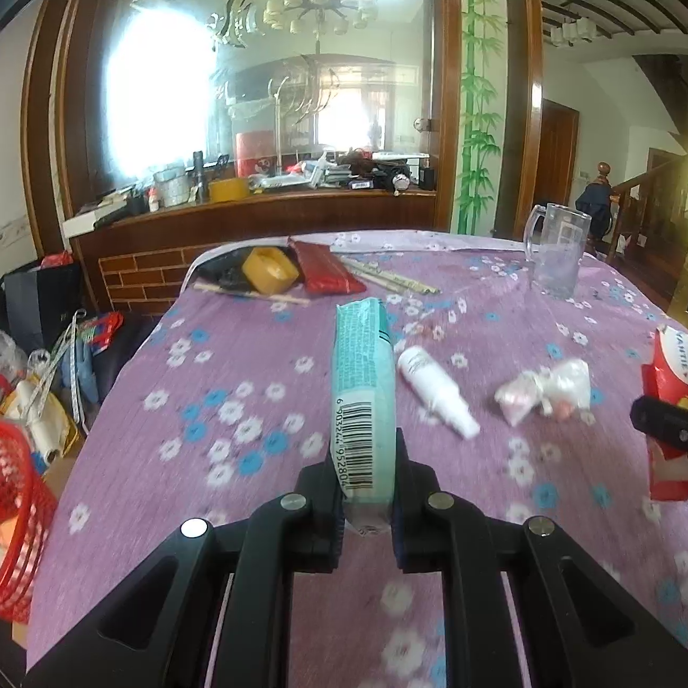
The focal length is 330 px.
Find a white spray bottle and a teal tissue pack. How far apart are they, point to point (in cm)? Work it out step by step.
White spray bottle: at (436, 389), depth ≈ 25.8 cm
Teal tissue pack: at (364, 392), depth ≈ 9.5 cm
Gap across the image ≈ 5.9 cm
Depth gap = 25.8 - 9.5 = 16.3 cm
Total distance = sqrt(gap across the image^2 + depth gap^2) = sqrt(5.9^2 + 16.3^2) = 17.3 cm
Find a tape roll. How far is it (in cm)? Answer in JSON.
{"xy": [269, 270], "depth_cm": 41.2}
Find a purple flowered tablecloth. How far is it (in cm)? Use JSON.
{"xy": [243, 381], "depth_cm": 29.2}
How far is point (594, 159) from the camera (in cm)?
322.6
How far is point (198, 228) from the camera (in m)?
0.739
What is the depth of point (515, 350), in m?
0.347
